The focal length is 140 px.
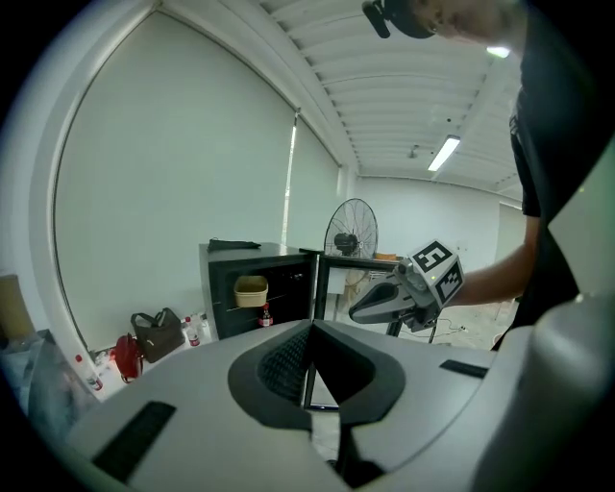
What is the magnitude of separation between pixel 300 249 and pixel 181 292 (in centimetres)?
87.2

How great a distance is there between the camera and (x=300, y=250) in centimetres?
59.5

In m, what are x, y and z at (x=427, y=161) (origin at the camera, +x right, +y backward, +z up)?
(2.699, -2.505, 1.962)

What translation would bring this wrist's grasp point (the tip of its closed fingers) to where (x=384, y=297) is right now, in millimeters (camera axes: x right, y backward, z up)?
(135, -139, -42)

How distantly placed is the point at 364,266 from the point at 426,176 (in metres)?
4.10

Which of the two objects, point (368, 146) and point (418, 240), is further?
point (418, 240)

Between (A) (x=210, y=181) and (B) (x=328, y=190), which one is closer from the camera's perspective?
(A) (x=210, y=181)

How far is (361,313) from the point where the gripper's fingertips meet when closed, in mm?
144

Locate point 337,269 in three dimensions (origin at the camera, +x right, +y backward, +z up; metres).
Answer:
(0.111, -0.563, -0.089)

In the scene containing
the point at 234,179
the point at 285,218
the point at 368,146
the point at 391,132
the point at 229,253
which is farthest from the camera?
the point at 368,146

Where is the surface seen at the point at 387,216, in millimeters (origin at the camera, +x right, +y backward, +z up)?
(2070, -3533, 808)

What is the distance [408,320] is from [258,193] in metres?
1.37

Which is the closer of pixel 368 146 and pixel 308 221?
pixel 308 221

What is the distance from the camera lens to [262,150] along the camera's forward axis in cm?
118.6

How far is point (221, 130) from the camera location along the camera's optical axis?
0.80 m

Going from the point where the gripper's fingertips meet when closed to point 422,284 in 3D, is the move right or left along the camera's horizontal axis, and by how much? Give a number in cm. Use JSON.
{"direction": "right", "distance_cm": 16.9}

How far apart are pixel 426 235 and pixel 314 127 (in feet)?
11.52

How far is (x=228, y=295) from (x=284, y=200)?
137.4 centimetres

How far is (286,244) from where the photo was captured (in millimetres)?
1730

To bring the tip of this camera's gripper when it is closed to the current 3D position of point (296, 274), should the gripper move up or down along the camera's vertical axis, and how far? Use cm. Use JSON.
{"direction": "down", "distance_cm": 6.0}

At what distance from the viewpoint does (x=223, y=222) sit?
3.265 ft

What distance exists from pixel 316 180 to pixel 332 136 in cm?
86.6

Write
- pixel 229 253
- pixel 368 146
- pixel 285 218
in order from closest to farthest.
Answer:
pixel 229 253 → pixel 285 218 → pixel 368 146

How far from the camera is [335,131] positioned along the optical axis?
2.05 m

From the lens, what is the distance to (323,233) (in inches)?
106.41

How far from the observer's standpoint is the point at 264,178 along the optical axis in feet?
4.21

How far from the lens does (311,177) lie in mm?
2052
